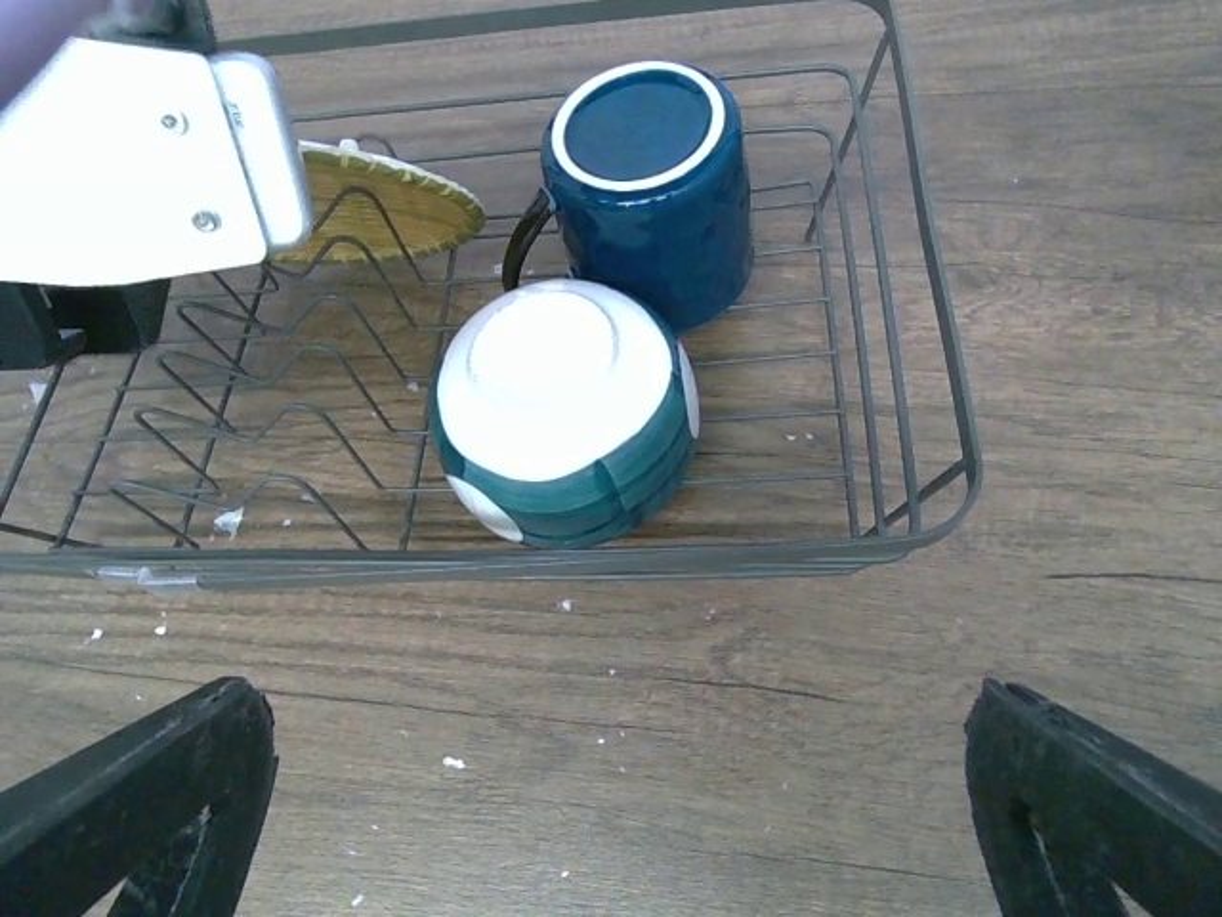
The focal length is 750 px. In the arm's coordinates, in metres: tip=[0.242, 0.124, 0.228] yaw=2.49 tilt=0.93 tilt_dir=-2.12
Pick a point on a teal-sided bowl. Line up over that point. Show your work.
Teal-sided bowl: at (566, 405)
Spot straight below the gripper: (699, 809)
Gap right in the picture ≈ -0.037 m
Gap up in the picture ≈ 0.129 m
Picture right, in the arm's axes = (cos(yaw), sin(yaw)) = (cos(2.49), sin(2.49)) = (-0.795, 0.606)
Picture up, in the arm's axes = (-sin(yaw), cos(yaw)) = (-0.606, -0.795)
Move = gap right * picture right + gap up * picture up = -0.037 * (-0.795, 0.606) + 0.129 * (-0.606, -0.795) = (-0.049, -0.125) m
Goal = tip + move = (0.242, 0.124) + (-0.049, -0.125) = (0.193, -0.001) m
Length of the move = sqrt((-0.049)^2 + (-0.125)^2) = 0.134 m
Lined up already (within 0.02 m)? 0.134 >= 0.02, so no
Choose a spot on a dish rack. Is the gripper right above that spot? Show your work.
Dish rack: at (252, 453)
Spot straight below the gripper: (699, 809)
Gap right in the picture ≈ -0.220 m
Gap up in the picture ≈ 0.167 m
Picture right, in the arm's axes = (cos(yaw), sin(yaw)) = (cos(2.49), sin(2.49)) = (-0.795, 0.606)
Picture up, in the arm's axes = (-sin(yaw), cos(yaw)) = (-0.606, -0.795)
Move = gap right * picture right + gap up * picture up = -0.220 * (-0.795, 0.606) + 0.167 * (-0.606, -0.795) = (0.074, -0.266) m
Goal = tip + move = (0.242, 0.124) + (0.074, -0.266) = (0.316, -0.142) m
Length of the move = sqrt(0.074^2 + (-0.266)^2) = 0.276 m
Lined up (within 0.02 m)? 0.276 >= 0.02, so no
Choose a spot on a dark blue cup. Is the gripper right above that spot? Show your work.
Dark blue cup: at (646, 186)
Spot straight below the gripper: (699, 809)
Gap right in the picture ≈ -0.004 m
Gap up in the picture ≈ 0.211 m
Picture right, in the arm's axes = (cos(yaw), sin(yaw)) = (cos(2.49), sin(2.49)) = (-0.795, 0.606)
Picture up, in the arm's axes = (-sin(yaw), cos(yaw)) = (-0.606, -0.795)
Move = gap right * picture right + gap up * picture up = -0.004 * (-0.795, 0.606) + 0.211 * (-0.606, -0.795) = (-0.125, -0.170) m
Goal = tip + move = (0.242, 0.124) + (-0.125, -0.170) = (0.117, -0.046) m
Length of the move = sqrt((-0.125)^2 + (-0.170)^2) = 0.211 m
Lined up (within 0.02 m)? 0.211 >= 0.02, so no
